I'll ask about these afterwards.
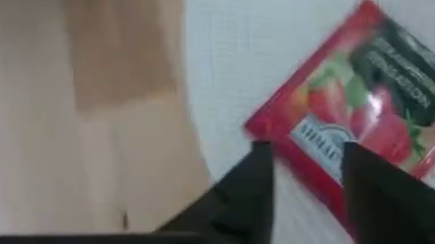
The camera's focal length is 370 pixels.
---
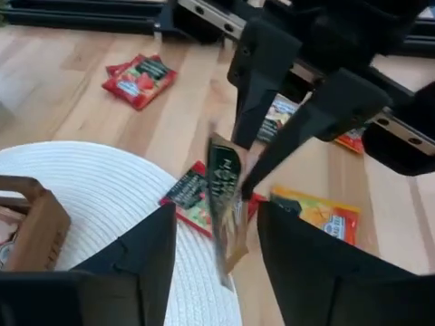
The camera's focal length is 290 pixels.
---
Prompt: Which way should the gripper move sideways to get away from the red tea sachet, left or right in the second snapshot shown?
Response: Right

